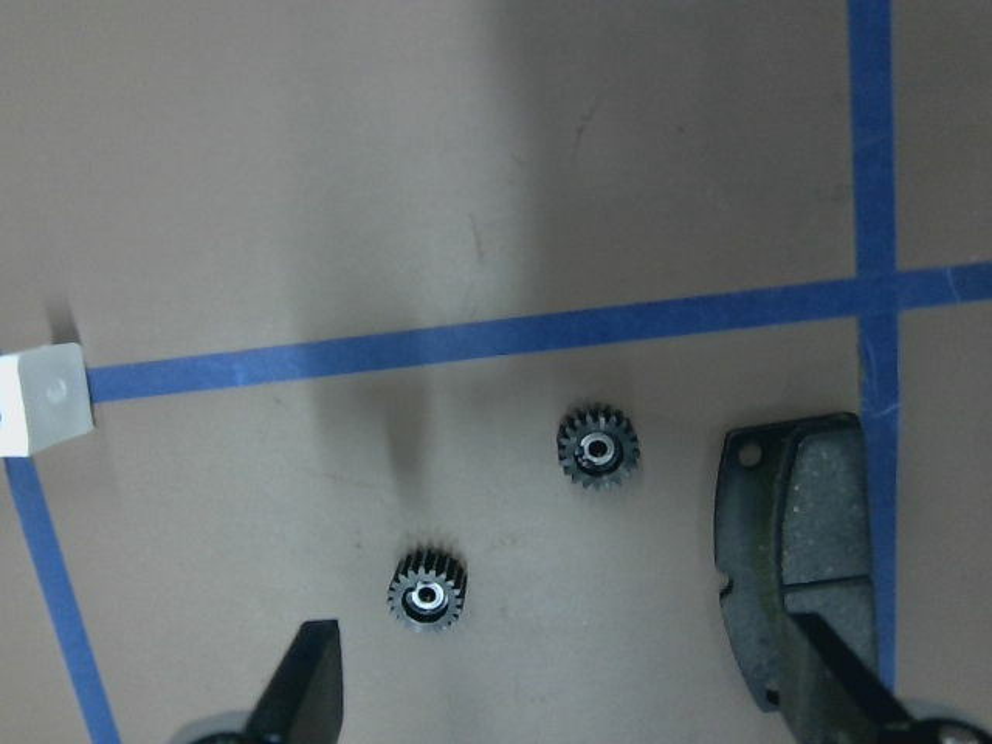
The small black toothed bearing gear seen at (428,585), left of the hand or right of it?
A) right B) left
B)

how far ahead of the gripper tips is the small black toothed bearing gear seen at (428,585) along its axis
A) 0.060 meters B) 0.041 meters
B)

